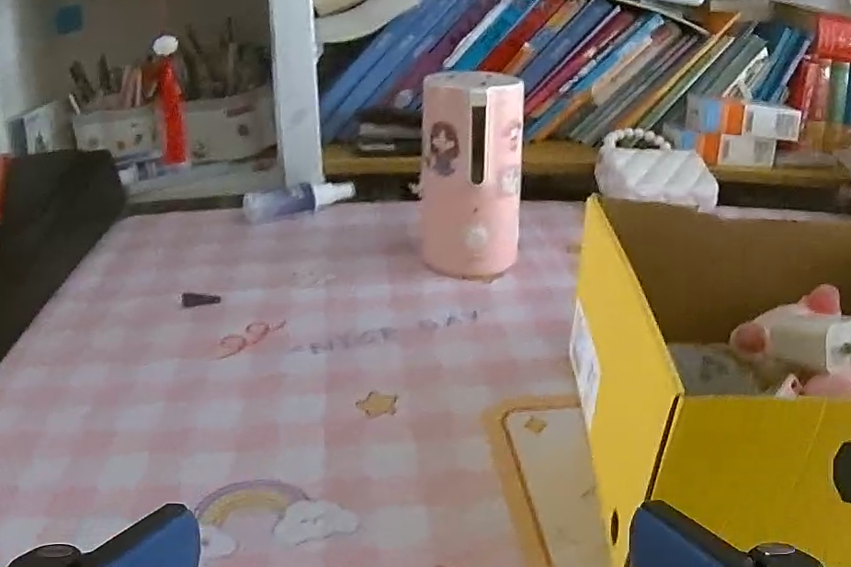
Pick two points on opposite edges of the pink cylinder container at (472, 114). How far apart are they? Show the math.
Actual size ≈ 8.0 cm
Edge pixels: (422, 174), (520, 176)
Size in the image = sqrt((520 - 422)^2 + (176 - 174)^2) = 98 px
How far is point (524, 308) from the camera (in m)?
0.536
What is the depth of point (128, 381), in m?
0.447
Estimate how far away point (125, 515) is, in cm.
34.0
